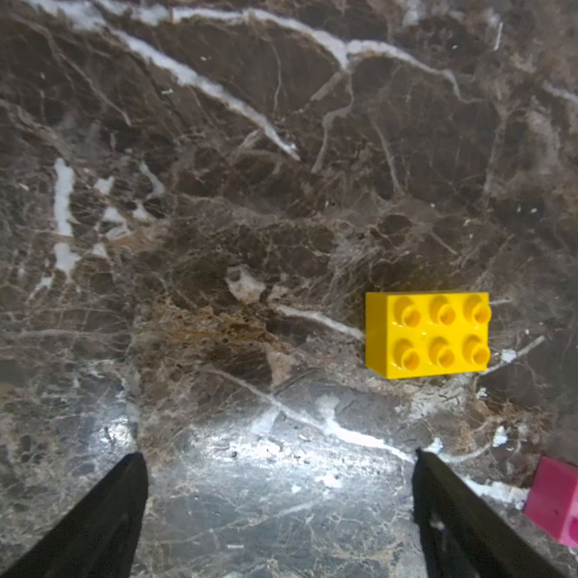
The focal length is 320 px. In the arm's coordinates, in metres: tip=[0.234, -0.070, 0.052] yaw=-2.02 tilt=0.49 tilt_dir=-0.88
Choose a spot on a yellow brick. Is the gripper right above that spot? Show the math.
Yellow brick: at (425, 330)
Where the gripper would land: (255, 412)
Gap right in the image: about 0.066 m
Gap up in the image: about 0.034 m
Image right, in the arm's axes = (cos(yaw), sin(yaw)) = (cos(-2.02), sin(-2.02)) = (-0.434, -0.901)
Image up, in the arm's axes = (-sin(yaw), cos(yaw)) = (0.901, -0.434)
Move = gap right * image right + gap up * image up = 0.066 * (-0.434, -0.901) + 0.034 * (0.901, -0.434) = (0.002, -0.074) m
New position = tip + move = (0.234, -0.070) + (0.002, -0.074) = (0.236, -0.144) m
Length of the move = sqrt(0.002^2 + (-0.074)^2) = 0.074 m
Lined up (within 0.02 m)? 0.074 >= 0.02, so no
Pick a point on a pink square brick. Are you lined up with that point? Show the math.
Pink square brick: at (572, 502)
Where the gripper would land: (255, 412)
Gap right in the image: about 0.150 m
Gap up in the image: about -0.047 m
Image right, in the arm's axes = (cos(yaw), sin(yaw)) = (cos(-2.02), sin(-2.02)) = (-0.434, -0.901)
Image up, in the arm's axes = (-sin(yaw), cos(yaw)) = (0.901, -0.434)
Move = gap right * image right + gap up * image up = 0.150 * (-0.434, -0.901) + (-0.047) * (0.901, -0.434) = (-0.107, -0.115) m
New position = tip + move = (0.234, -0.070) + (-0.107, -0.115) = (0.127, -0.185) m
Length of the move = sqrt((-0.107)^2 + (-0.115)^2) = 0.157 m
Lined up (within 0.02 m)? 0.157 >= 0.02, so no
